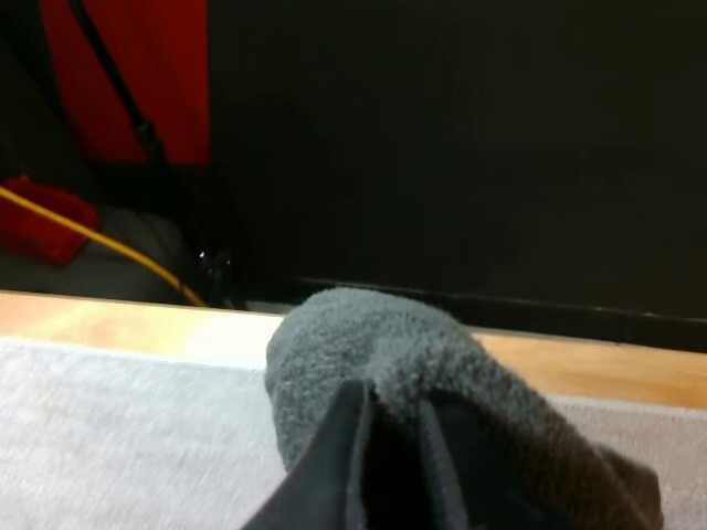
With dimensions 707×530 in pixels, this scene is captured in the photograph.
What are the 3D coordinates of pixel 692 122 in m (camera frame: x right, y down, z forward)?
(0.445, -0.207, 0.913)

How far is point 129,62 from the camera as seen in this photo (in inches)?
46.11

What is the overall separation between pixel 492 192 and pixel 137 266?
1.944 ft

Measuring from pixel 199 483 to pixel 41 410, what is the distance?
0.173 metres

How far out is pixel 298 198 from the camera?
1195mm

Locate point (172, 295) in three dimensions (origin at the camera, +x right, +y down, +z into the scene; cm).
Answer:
(-31.6, 3.3, 113.4)

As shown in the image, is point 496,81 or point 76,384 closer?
point 76,384

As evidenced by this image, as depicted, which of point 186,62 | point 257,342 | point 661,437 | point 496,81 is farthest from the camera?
point 186,62

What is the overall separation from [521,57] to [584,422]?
1.884 feet

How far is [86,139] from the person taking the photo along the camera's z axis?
134.8 cm

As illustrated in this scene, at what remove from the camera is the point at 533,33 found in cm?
87.2

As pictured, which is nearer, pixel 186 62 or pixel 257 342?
pixel 257 342

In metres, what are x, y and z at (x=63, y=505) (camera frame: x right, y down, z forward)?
(-0.228, 0.176, 0.519)

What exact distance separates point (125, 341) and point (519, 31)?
24.39 inches

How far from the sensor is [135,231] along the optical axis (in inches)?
47.01

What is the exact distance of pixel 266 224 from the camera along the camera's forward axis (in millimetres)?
1264

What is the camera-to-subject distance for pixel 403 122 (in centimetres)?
101.9

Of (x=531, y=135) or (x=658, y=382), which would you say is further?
(x=531, y=135)

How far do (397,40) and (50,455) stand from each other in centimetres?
67.3

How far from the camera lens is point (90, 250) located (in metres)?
1.155

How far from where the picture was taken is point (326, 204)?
3.907ft

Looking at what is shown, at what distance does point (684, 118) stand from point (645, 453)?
23.94 inches

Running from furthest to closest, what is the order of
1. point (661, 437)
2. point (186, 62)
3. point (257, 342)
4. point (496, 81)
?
point (186, 62) > point (496, 81) > point (257, 342) > point (661, 437)
